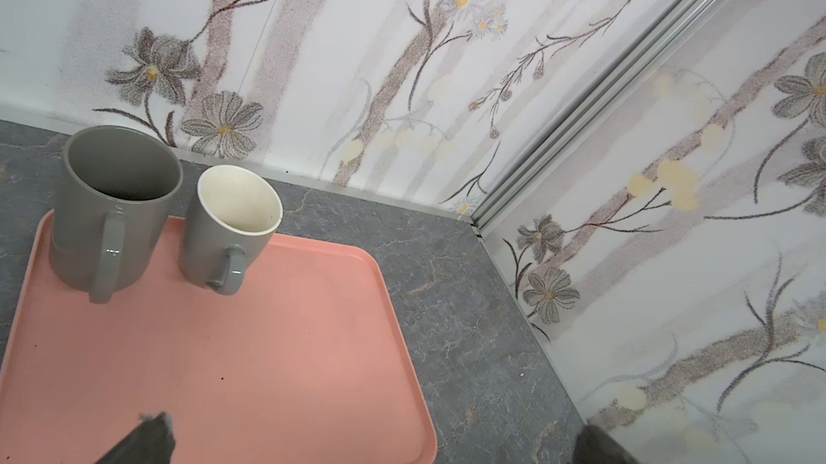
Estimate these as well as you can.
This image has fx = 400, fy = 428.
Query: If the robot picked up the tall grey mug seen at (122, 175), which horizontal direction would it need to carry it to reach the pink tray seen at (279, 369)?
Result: right
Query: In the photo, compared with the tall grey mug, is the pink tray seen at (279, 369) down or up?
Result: down
